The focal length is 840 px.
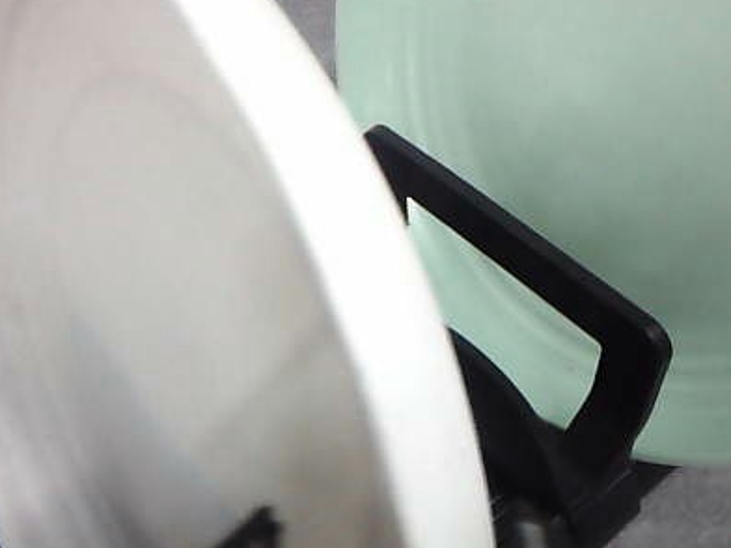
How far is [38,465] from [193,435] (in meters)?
0.083

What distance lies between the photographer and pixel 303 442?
13.3 cm

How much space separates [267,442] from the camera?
0.466 feet

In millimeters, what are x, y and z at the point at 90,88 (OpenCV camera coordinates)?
(-48, -32, 153)

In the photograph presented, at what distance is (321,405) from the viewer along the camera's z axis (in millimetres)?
127

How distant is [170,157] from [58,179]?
2.13 inches

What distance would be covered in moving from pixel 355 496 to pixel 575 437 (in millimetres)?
119

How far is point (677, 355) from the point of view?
226 mm

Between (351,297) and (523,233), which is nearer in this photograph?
(351,297)

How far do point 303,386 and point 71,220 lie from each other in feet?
0.276

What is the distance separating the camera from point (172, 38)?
5.03 inches

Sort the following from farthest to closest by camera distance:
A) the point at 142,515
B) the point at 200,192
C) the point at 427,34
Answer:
the point at 427,34 → the point at 142,515 → the point at 200,192

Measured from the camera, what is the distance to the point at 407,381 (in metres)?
0.083

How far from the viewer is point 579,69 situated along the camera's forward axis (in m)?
0.250

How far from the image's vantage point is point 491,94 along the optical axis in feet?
0.915

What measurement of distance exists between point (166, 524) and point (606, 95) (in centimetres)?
16.6

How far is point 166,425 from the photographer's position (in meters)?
0.176

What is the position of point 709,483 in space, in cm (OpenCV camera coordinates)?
(10.3, 6.3, 24.9)

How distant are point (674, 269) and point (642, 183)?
2.6cm

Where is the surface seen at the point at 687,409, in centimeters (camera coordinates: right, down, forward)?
(8.4, 3.5, 21.8)

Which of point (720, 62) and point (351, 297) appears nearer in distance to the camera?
point (351, 297)

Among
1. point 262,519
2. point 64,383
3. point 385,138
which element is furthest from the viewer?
point 385,138
